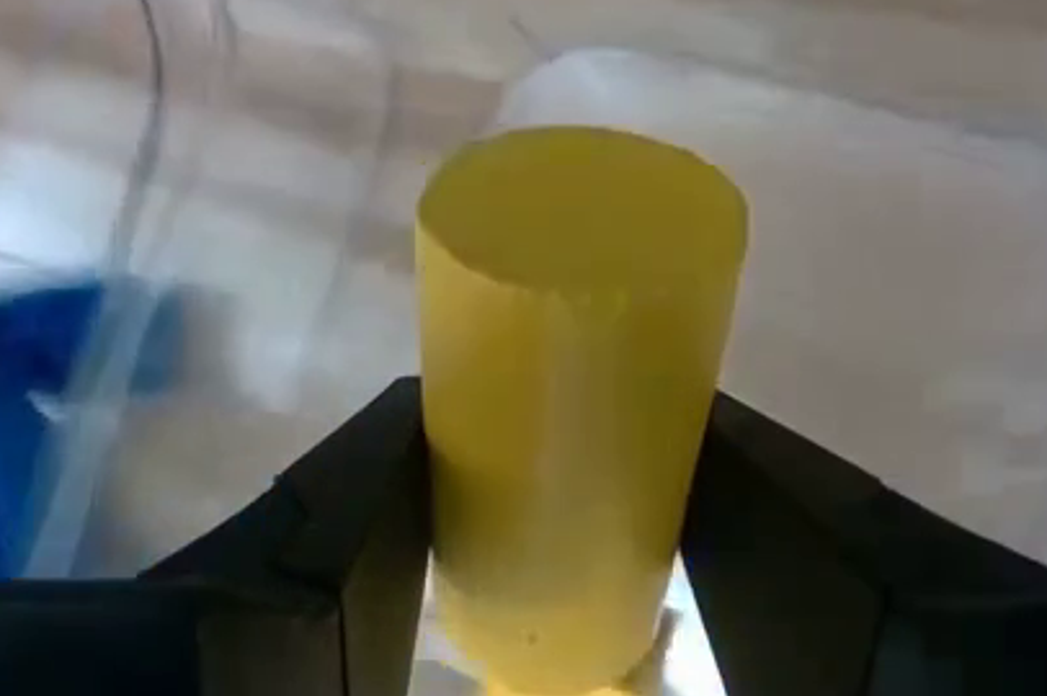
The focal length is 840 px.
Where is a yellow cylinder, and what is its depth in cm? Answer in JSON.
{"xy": [578, 222], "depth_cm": 7.4}
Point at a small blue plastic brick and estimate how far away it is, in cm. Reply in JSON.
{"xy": [21, 326], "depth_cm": 24.0}
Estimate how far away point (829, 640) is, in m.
0.06
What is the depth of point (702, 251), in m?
0.07
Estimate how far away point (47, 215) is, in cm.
28.6
